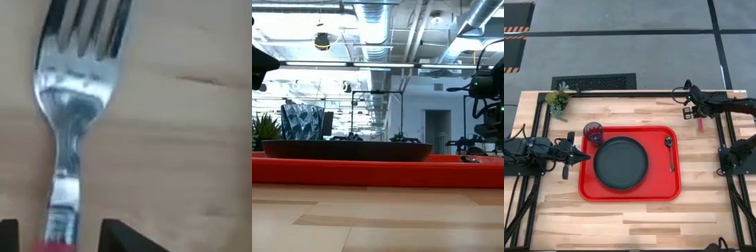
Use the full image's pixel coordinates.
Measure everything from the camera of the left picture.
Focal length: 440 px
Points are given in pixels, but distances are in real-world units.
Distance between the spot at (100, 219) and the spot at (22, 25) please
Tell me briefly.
Looks like 2.6 inches.
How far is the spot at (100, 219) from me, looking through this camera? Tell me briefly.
5.4 inches or so.
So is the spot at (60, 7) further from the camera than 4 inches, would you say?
Yes.
